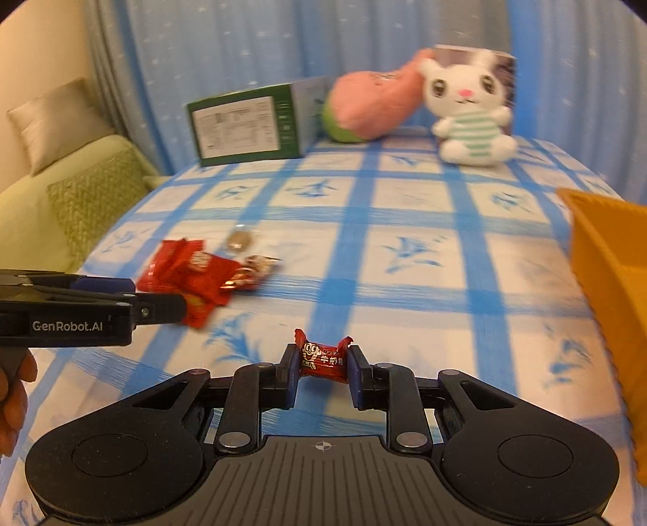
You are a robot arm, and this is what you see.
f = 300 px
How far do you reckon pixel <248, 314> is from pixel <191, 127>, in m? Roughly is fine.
0.42
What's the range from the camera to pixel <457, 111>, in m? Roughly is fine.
0.35
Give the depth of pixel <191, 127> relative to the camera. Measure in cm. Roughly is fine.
46
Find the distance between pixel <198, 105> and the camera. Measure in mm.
433
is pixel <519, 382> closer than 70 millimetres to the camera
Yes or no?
no
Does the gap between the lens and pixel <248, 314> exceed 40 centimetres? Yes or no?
no
